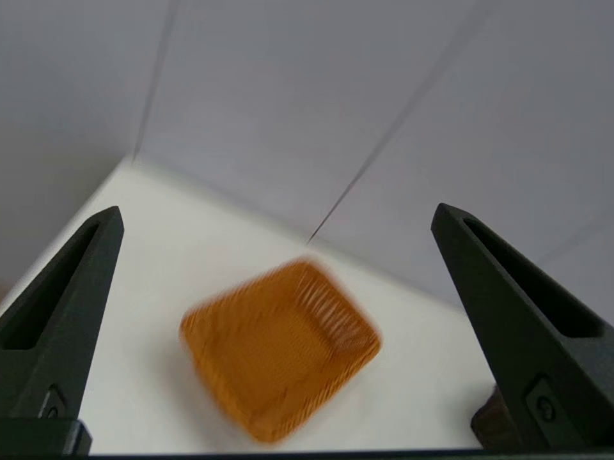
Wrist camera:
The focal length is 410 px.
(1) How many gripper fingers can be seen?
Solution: Two
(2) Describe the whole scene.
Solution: An orange basket sits on a plain white surface in front of pale grey panels. The dark fingers of a gripper reach in from the left and right edges. Part of a dark brown object shows near the bottom right corner.
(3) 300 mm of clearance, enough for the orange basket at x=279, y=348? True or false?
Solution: True.
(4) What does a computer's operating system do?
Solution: It manages the computer's hardware and lets other programs run on it.
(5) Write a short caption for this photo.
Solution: Empty basket on a white surface
